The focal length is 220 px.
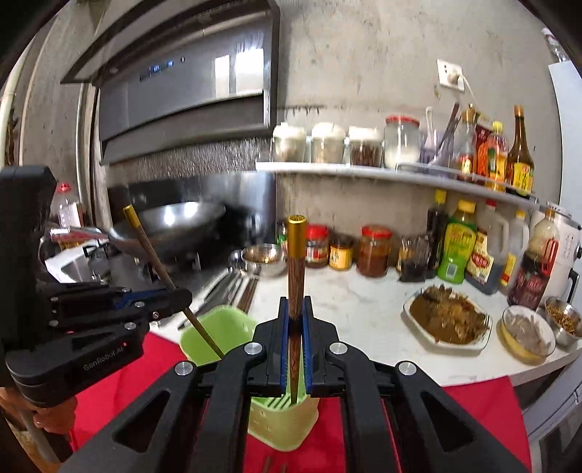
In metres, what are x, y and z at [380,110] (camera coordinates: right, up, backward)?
(0.234, 0.372, -0.489)

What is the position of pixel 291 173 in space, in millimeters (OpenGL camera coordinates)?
(-7, 216, -620)

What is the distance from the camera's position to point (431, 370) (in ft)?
0.938

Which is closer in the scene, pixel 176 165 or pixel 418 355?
pixel 418 355

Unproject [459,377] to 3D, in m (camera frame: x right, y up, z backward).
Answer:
(0.283, -0.220, -0.255)

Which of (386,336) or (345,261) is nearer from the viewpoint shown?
(386,336)

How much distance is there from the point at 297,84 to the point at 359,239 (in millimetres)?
478

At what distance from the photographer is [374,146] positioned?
452 mm

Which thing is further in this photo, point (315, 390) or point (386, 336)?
point (386, 336)

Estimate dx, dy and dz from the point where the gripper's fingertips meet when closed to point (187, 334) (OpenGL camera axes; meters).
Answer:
(-0.114, -0.054, -0.077)

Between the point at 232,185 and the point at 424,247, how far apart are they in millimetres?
598

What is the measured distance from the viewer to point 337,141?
46.6 centimetres

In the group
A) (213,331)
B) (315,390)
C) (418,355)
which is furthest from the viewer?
(418,355)

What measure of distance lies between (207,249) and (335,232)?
0.415 m

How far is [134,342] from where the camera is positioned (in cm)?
9.0

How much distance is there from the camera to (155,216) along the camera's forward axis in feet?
2.165

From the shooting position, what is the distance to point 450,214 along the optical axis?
1.694ft

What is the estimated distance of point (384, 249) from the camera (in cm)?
55.4

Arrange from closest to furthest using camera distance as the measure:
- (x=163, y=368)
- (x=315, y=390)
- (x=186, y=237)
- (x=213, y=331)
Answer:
(x=315, y=390) < (x=213, y=331) < (x=163, y=368) < (x=186, y=237)

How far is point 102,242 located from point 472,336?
125.8cm

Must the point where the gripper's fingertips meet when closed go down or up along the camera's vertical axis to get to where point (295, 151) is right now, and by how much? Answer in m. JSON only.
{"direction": "up", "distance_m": 0.272}

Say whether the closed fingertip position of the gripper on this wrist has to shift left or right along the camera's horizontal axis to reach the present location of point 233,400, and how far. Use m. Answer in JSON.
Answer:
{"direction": "left", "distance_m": 0.019}

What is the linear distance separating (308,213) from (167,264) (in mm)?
429

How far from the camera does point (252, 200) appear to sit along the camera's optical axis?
2.221 feet

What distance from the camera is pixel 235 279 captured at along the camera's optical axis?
572mm

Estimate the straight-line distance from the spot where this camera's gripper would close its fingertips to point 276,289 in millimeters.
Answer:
417
